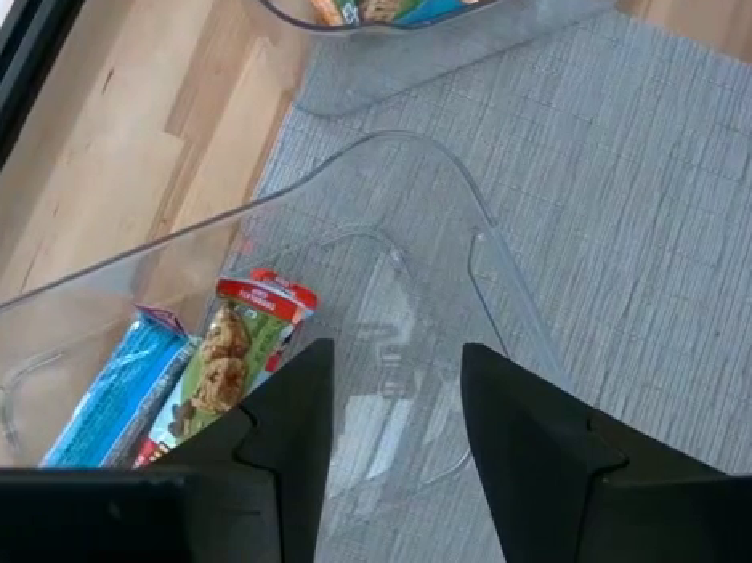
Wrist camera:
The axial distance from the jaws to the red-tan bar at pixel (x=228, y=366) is 11.4 centimeters.
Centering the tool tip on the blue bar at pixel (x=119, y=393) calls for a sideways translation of 12.4 centimeters left.
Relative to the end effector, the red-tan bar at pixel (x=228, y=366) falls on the left.
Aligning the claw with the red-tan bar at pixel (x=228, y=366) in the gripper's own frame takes 7.1 centimeters left and 6.4 centimeters down.
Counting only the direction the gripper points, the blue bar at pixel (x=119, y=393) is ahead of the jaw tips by 11.3 centimeters.
